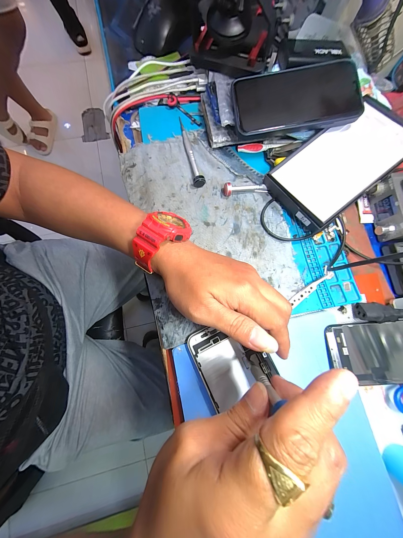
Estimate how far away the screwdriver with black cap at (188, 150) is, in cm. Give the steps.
Edge pixels: (180, 117), (197, 188)
Actual size across the line of sight ≈ 10.7 cm
Size in pixels = √((197 - 180)² + (188 - 117)²) = 73 px
Focal length ≈ 190 px
Depth = focal length × actual size / size in pixels = 190 × 10.7 / 73 = 27.8 cm
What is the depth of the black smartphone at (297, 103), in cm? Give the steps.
Edge pixels: (234, 111), (360, 89)
Actual size across the line of sight ≈ 16.9 cm
Size in pixels = √((360 - 234)² + (111 - 89)²) = 128 px
Depth = focal length × actual size / size in pixels = 190 × 16.9 / 128 = 25.1 cm
